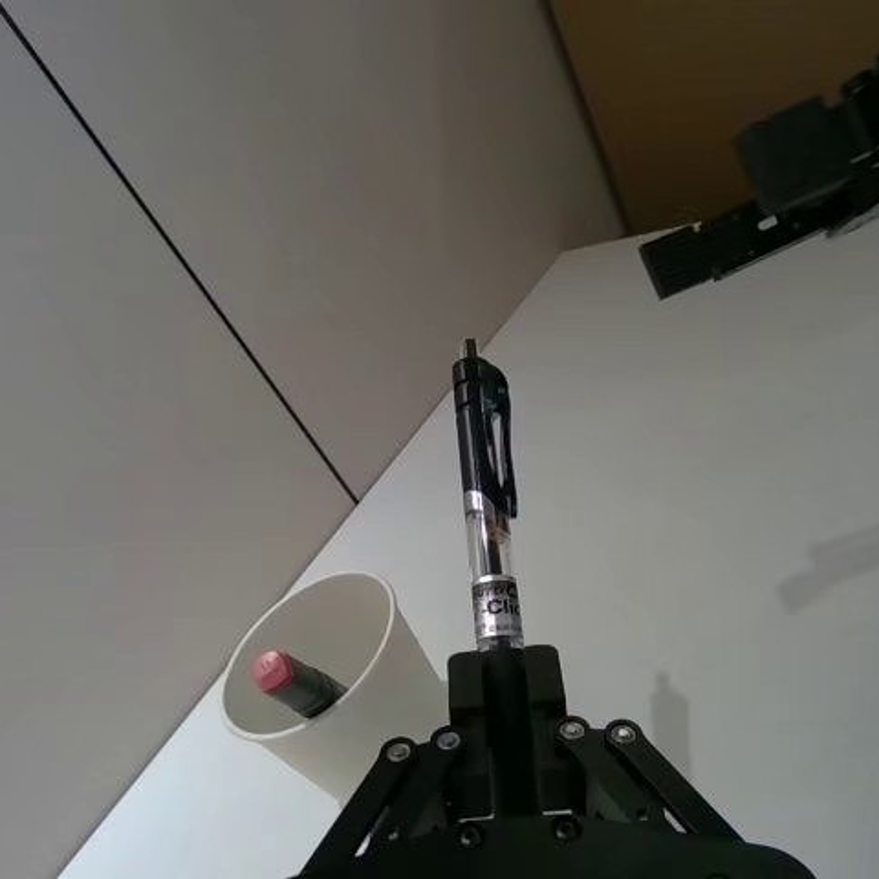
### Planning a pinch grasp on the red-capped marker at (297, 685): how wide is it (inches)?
Around 0.6 in, I'd say.

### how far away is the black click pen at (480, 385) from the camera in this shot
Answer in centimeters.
About 19.8 cm from the camera.

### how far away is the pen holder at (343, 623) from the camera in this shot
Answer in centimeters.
The camera is 35.0 cm from the pen holder at (343, 623).

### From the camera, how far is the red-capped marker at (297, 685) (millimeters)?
I'd say 253 mm.

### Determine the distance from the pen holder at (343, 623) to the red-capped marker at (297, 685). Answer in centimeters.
9.7 cm or so.

